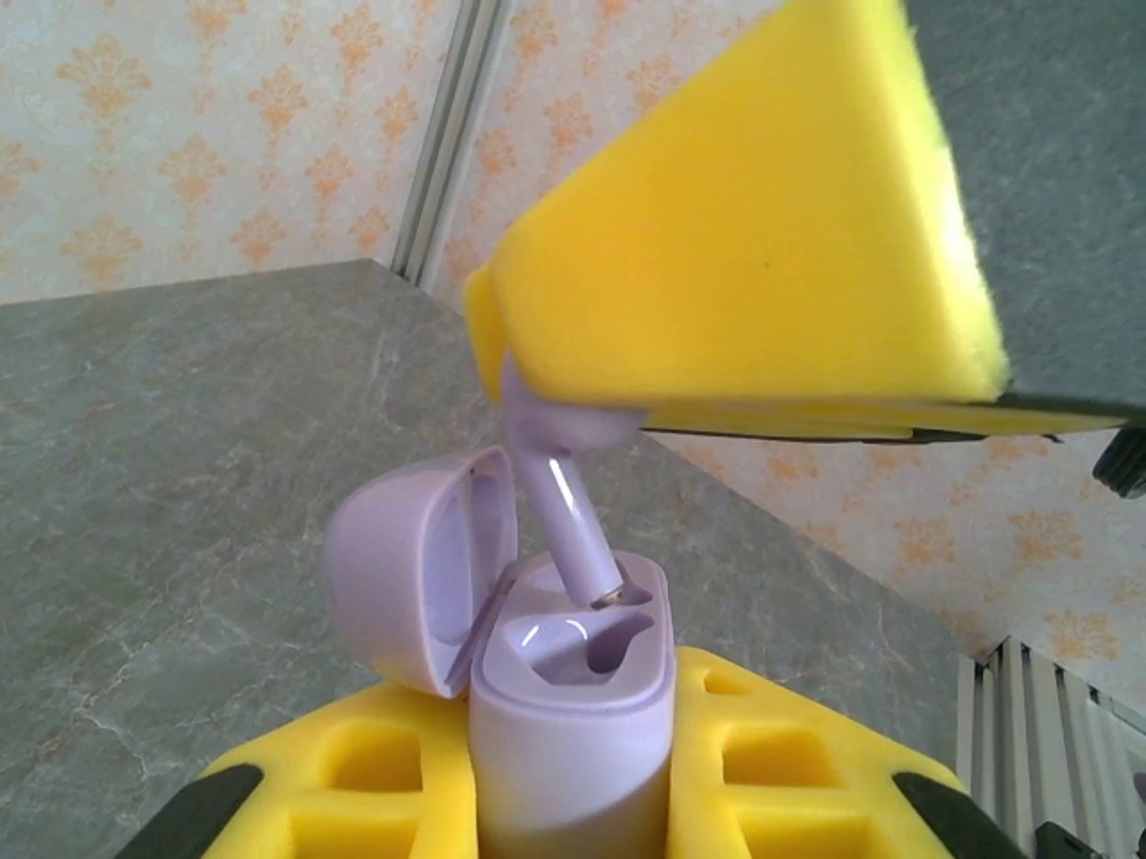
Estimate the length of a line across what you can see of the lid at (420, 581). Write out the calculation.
True span ~ 2.4 cm
Opposite edges: (420, 464), (420, 689)
Span in the image = 689 - 464 = 225 px
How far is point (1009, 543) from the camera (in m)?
0.611
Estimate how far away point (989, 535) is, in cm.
61.7
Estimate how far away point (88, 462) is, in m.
0.405
